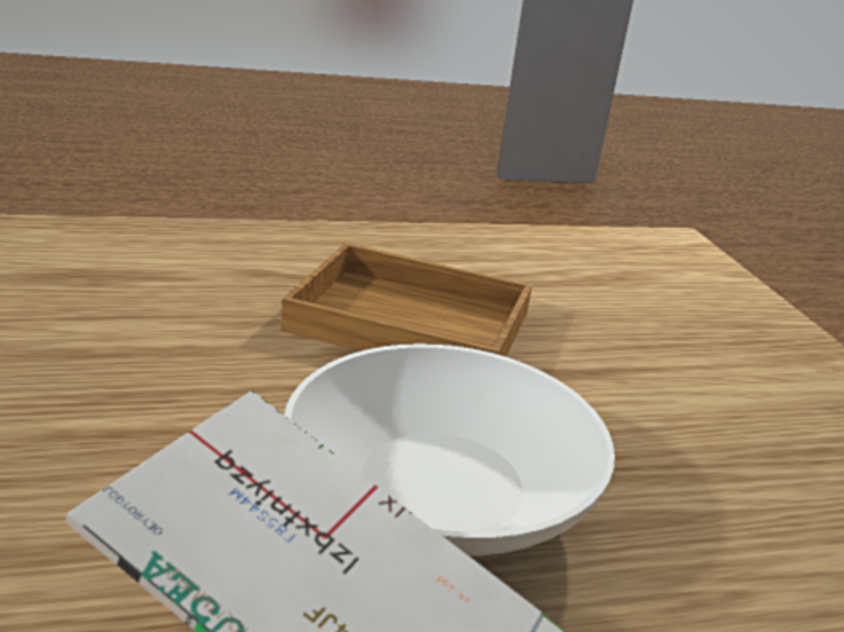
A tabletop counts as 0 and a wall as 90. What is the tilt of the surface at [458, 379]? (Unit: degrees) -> 49 degrees
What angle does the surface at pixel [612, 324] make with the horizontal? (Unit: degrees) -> 0 degrees
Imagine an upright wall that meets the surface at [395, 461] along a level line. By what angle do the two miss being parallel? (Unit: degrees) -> 90 degrees
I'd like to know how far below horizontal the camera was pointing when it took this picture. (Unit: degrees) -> 27 degrees
